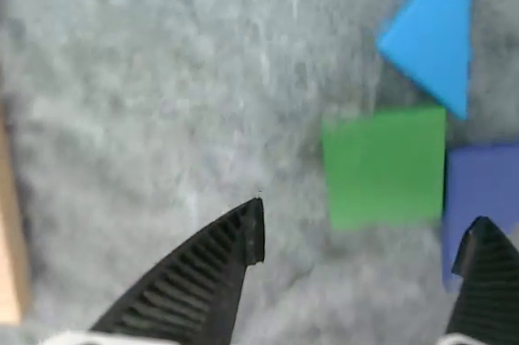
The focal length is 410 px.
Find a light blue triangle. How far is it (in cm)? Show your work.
Location: (436, 36)
Edge pixels: (388, 24), (469, 25)
Size in the image = sqrt((469 - 388)^2 + (25 - 24)^2) = 81 px
Actual size ≈ 2.2 cm
Depth = focal length * actual size / size in the image = 410 * 2.2 / 81 = 11.1 cm
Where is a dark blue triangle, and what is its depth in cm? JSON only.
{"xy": [505, 180], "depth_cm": 13.3}
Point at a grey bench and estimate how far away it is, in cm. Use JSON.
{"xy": [134, 68], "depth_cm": 12.5}
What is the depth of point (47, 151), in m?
0.135
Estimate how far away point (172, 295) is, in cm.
8.7
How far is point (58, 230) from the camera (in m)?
0.146
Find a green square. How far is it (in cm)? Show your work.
Location: (386, 167)
Edge pixels: (327, 174), (443, 161)
Size in the image = sqrt((443 - 327)^2 + (174 - 161)^2) = 117 px
Actual size ≈ 3.6 cm
Depth = focal length * actual size / size in the image = 410 * 3.6 / 117 = 12.6 cm
